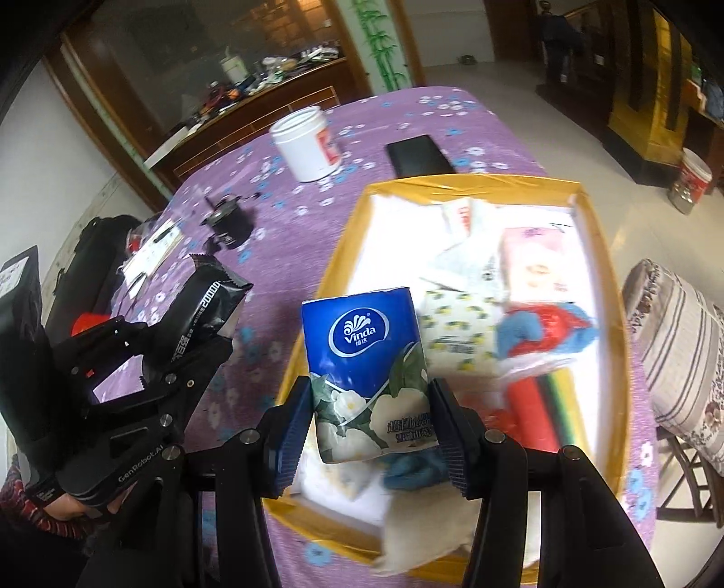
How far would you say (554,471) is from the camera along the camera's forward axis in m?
0.06

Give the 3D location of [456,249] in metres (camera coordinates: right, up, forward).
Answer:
(0.068, 0.049, 0.207)

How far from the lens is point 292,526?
136 mm

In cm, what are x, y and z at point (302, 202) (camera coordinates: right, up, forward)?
(-10.0, 16.3, 38.4)

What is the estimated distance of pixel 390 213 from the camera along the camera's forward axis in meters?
0.30

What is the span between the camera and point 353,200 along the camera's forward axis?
34.8 cm

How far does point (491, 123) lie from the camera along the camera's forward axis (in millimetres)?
365

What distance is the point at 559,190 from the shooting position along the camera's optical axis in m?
0.21

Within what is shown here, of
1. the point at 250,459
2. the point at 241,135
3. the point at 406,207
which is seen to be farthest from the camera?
the point at 241,135

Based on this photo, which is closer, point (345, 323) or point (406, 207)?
point (345, 323)

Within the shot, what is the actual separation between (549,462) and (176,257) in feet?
1.99

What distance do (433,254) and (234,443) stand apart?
20.7 cm

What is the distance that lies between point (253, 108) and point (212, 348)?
1.28m

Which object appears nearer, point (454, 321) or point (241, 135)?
point (454, 321)

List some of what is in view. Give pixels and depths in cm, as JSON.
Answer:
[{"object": "wooden sideboard", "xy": [254, 104], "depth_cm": 90.0}, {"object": "white jar", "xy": [306, 143], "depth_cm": 34.7}, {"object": "black phone", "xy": [419, 156], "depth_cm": 35.0}, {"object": "blue tissue pack", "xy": [367, 367], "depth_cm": 11.2}, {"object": "yellow-rimmed box", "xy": [602, 290], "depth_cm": 16.4}]

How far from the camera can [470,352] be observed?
160 mm

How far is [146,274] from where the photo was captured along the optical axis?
0.44 metres

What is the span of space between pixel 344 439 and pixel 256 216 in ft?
1.31
